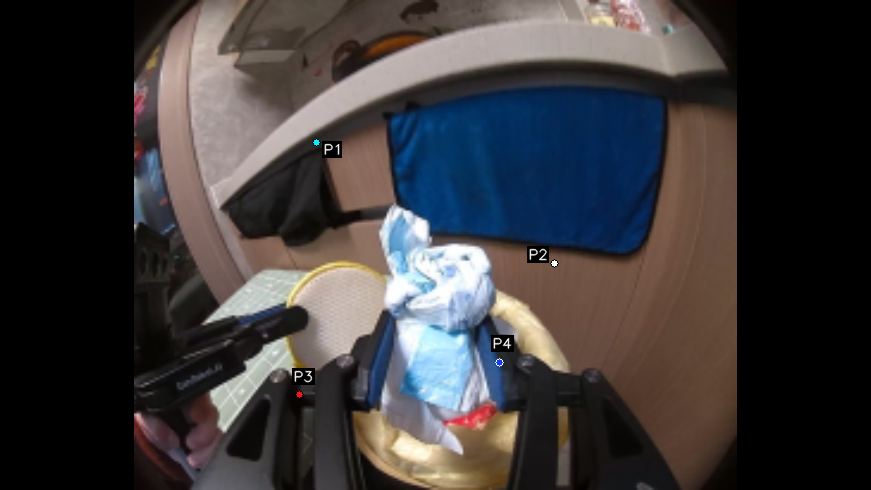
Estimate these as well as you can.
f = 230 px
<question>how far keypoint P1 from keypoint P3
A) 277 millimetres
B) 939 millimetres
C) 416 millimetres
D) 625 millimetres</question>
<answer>C</answer>
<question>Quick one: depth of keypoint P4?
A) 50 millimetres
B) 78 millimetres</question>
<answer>B</answer>
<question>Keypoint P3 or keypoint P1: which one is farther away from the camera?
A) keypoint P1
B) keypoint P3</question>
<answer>A</answer>
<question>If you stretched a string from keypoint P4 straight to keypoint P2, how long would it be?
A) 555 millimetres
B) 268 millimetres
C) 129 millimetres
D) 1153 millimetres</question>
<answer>B</answer>
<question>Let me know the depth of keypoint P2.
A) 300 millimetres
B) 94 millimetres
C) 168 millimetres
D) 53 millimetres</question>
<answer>A</answer>
